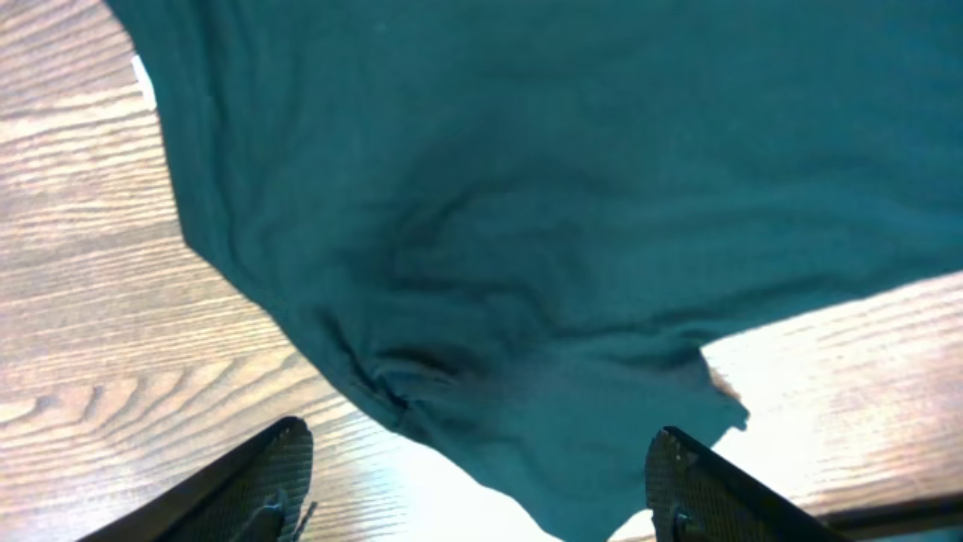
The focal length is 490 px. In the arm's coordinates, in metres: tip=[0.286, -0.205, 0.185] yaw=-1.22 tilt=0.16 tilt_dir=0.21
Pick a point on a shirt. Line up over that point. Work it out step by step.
Shirt: at (543, 226)
Going straight down, the gripper lands at: (475, 234)
Error right in the picture ≈ 0.039 m
Error up in the picture ≈ 0.005 m
Picture right, in the arm's axes = (cos(yaw), sin(yaw)) = (cos(-1.22), sin(-1.22)) = (0.344, -0.939)
Picture up, in the arm's axes = (-sin(yaw), cos(yaw)) = (0.939, 0.344)
Move = error right × picture right + error up × picture up = 0.039 × (0.344, -0.939) + 0.005 × (0.939, 0.344) = (0.018, -0.035) m
New position = tip + move = (0.286, -0.205) + (0.018, -0.035) = (0.304, -0.240) m
Distance to move = √(0.018² + (-0.035)²) = 0.039 m
Already lined up (within 0.02 m)? 0.039 ≥ 0.02, so no
